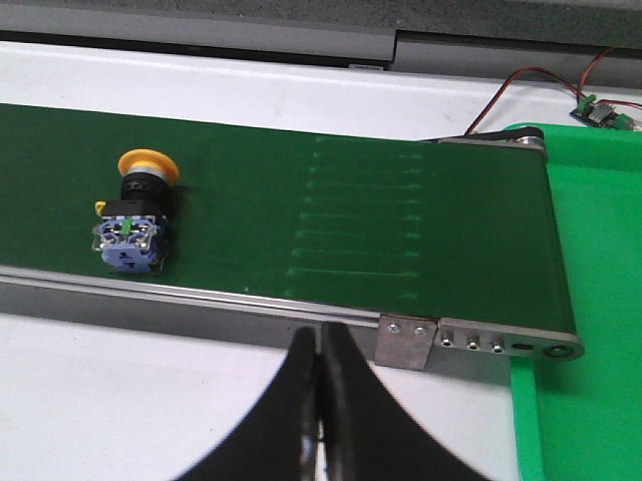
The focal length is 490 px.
how much distance between gripper fingers and the green tray located at 592,302
In inches, please. Just the number. -> 12.3
